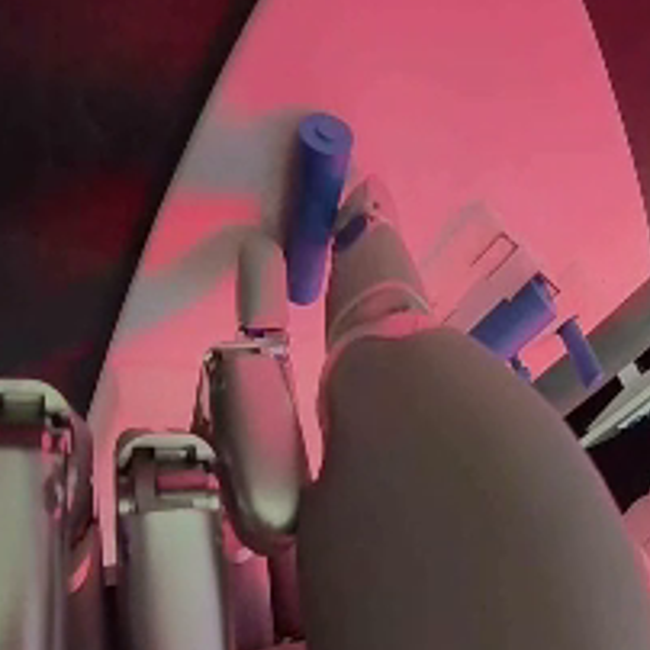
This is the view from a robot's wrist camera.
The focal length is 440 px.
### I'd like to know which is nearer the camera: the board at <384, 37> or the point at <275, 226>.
the board at <384, 37>

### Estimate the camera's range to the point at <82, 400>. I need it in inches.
6 inches

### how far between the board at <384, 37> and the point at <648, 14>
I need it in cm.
12 centimetres

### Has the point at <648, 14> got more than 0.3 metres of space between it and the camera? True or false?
false

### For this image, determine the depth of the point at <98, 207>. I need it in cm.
11 centimetres

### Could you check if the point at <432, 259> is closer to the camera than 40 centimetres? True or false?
true

